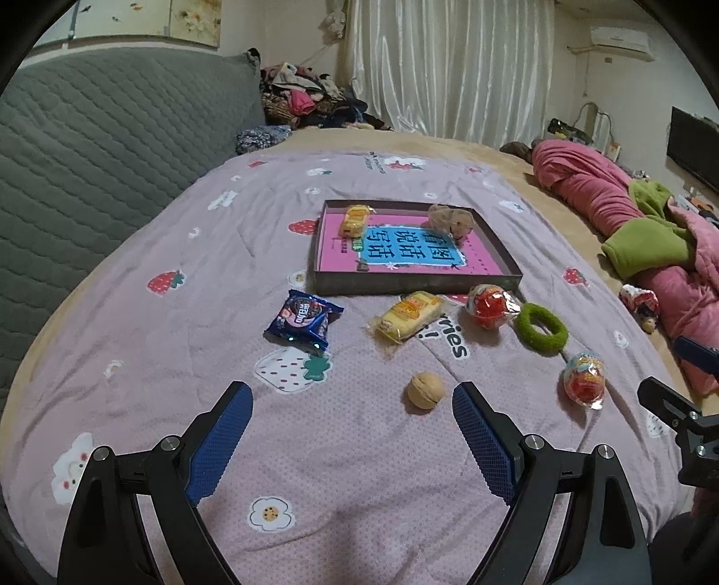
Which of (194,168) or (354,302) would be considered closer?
(354,302)

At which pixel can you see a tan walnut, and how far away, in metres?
(425, 390), 0.232 metres

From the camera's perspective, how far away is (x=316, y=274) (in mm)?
349

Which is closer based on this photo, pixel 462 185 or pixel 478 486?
pixel 478 486

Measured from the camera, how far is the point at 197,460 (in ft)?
0.209

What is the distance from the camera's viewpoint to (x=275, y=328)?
293 mm

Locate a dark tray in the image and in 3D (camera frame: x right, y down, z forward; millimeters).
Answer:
[417, 285], at (83, -31, 361)

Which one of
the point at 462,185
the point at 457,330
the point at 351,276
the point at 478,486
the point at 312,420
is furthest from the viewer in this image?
the point at 462,185

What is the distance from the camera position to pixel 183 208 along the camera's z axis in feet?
1.741

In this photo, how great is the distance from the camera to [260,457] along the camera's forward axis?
19.6 centimetres

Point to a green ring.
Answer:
[540, 327]

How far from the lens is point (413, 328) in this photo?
0.294 meters

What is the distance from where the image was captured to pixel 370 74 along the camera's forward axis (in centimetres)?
182.4

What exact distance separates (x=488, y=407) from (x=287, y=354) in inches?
8.78

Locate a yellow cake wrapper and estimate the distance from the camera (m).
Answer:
(406, 315), 0.299 m

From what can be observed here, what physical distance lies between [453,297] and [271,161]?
0.742m

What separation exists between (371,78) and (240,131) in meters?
1.588

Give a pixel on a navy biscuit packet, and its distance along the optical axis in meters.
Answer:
[302,321], 0.289 meters

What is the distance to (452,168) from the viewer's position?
2.634 feet

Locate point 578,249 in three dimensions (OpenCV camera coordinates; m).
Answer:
(0.548, -0.145, 0.509)

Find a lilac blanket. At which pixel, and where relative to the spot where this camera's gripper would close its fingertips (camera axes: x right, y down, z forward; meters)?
(179, 360), offset (-0.192, 0.023, 0.127)

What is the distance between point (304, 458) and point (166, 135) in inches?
36.68

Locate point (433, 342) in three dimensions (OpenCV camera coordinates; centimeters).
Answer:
(8.8, 3.8, 30.0)
